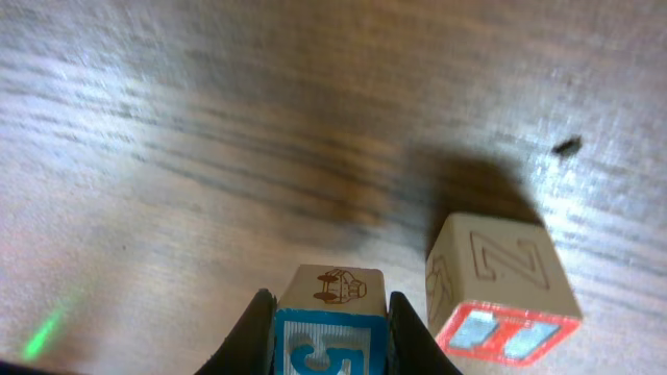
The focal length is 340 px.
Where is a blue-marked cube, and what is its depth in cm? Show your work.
Pixel: (332, 325)
Edge pixels: (273, 319), (387, 319)
Apparent span = 387 - 273 = 114 px
Physical span ≈ 2.7 cm
Depth = focal length * physical span / apparent span = 340 * 2.7 / 114 = 8.1 cm
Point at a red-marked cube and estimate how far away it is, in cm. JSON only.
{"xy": [503, 286], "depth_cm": 8.5}
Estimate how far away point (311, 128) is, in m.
0.091
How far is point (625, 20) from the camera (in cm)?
6.4
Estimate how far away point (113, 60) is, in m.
0.087
